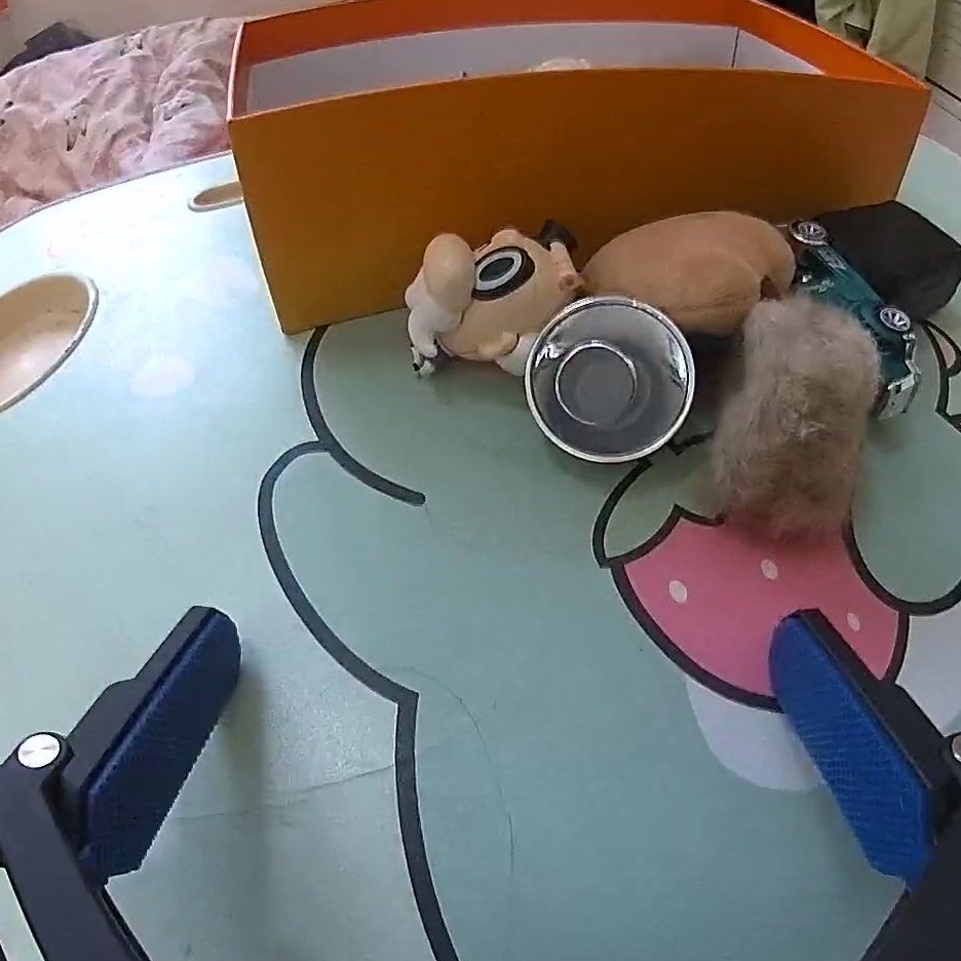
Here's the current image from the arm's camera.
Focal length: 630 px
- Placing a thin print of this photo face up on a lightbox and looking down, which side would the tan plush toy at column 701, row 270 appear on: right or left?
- Right.
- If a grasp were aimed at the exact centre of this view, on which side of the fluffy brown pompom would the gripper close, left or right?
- Left.
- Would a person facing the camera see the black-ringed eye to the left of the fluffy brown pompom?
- No.
